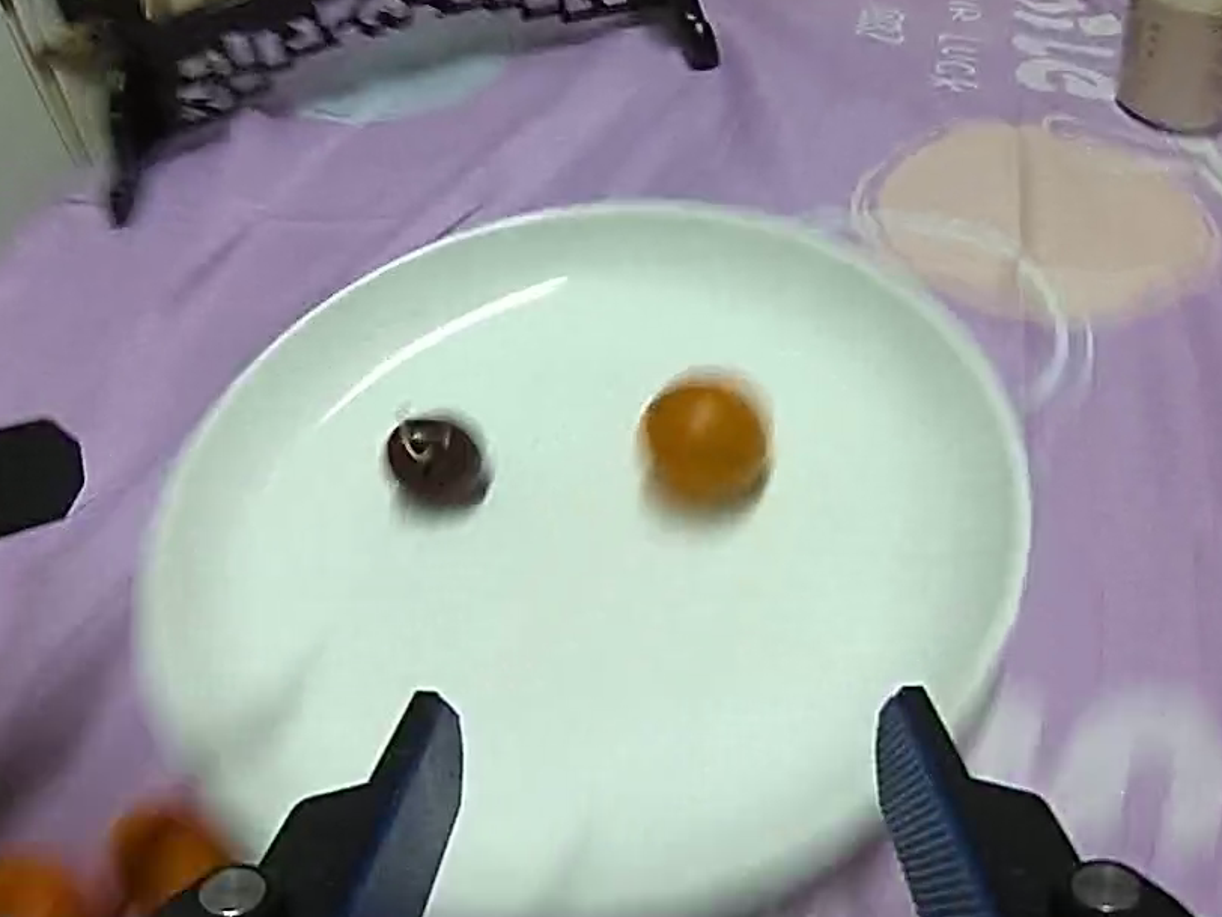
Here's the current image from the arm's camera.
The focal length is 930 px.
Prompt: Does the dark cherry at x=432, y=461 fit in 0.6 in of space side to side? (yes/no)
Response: No

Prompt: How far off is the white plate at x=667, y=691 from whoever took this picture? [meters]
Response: 0.236

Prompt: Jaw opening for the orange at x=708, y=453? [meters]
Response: 0.035

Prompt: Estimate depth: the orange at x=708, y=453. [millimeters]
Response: 253

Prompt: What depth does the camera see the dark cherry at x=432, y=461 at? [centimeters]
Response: 27.4

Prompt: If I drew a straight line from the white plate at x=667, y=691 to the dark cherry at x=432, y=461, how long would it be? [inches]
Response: 4.0

